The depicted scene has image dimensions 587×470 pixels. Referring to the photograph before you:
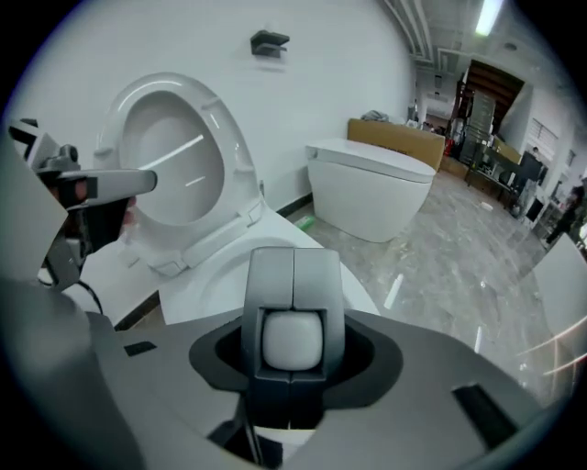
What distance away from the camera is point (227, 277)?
32.4cm

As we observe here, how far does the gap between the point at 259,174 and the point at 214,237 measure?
560 millimetres

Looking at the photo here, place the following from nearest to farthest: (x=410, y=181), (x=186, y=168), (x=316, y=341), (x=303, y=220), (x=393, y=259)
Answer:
(x=316, y=341), (x=186, y=168), (x=410, y=181), (x=393, y=259), (x=303, y=220)

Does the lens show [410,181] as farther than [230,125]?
Yes

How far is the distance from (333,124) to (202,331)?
128.7 cm

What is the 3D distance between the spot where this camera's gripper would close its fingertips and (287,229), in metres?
0.25

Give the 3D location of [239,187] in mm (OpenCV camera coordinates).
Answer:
(-139, -125, 330)

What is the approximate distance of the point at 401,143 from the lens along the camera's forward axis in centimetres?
77.0

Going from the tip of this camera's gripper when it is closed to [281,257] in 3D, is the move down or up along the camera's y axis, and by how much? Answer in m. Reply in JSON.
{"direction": "up", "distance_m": 0.040}

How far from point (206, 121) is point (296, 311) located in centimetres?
38.3

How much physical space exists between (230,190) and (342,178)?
55.6 cm

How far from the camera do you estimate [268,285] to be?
0.253 feet

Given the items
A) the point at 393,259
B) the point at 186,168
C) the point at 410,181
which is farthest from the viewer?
the point at 393,259

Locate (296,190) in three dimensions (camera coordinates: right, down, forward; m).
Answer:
(0.018, -0.342, 0.991)

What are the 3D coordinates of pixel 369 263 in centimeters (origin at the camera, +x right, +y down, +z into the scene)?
(40.4, 14.7, 68.9)

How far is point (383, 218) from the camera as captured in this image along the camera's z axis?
637mm

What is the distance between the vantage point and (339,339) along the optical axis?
64 mm

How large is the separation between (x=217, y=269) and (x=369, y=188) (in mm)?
673

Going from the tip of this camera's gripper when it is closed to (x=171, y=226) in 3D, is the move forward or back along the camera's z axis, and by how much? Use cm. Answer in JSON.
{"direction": "forward", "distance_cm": 12.2}

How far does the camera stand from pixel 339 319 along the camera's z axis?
0.07 meters

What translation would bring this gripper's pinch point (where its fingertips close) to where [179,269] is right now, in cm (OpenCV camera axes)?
(-25.3, 2.1, 15.0)

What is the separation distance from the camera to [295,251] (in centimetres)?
8.6

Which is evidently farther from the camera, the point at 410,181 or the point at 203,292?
the point at 410,181

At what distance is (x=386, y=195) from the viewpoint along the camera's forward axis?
1.786ft

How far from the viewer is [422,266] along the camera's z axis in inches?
24.00

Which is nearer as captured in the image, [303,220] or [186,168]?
[186,168]

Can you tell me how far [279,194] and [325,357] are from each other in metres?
0.92
